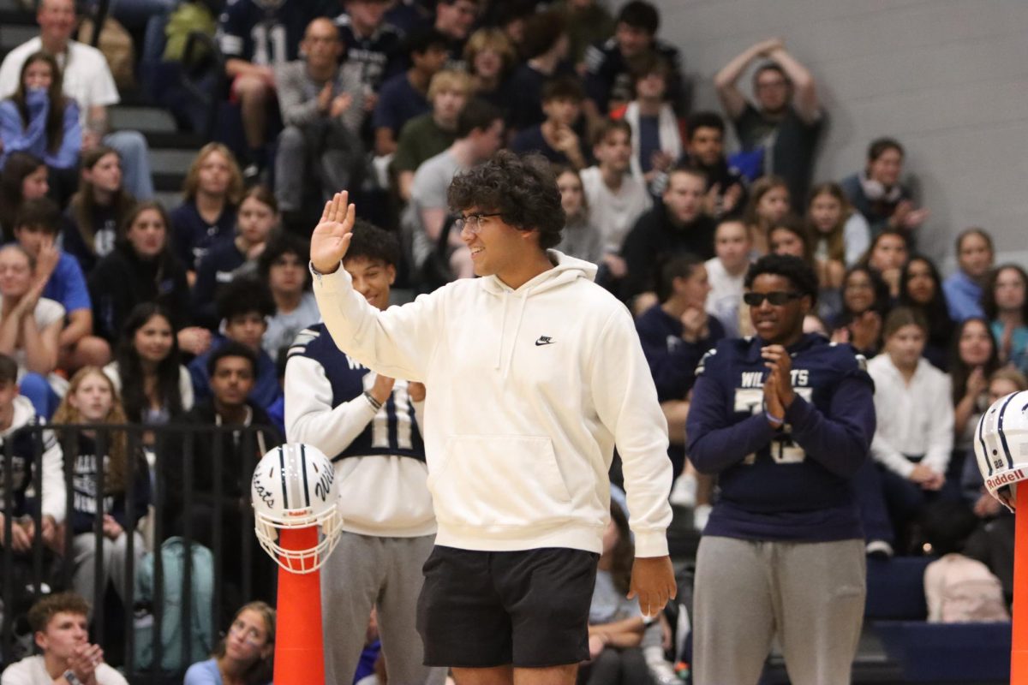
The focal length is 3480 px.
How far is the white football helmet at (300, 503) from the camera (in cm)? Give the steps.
Opposite edges: (297, 443), (297, 574)
Actual span ≈ 36.5 cm
Apparent span = 574 − 443 = 131 px
Depth = focal length × actual span ÷ apparent span = 3480 × 36.5 ÷ 131 = 969.6 cm
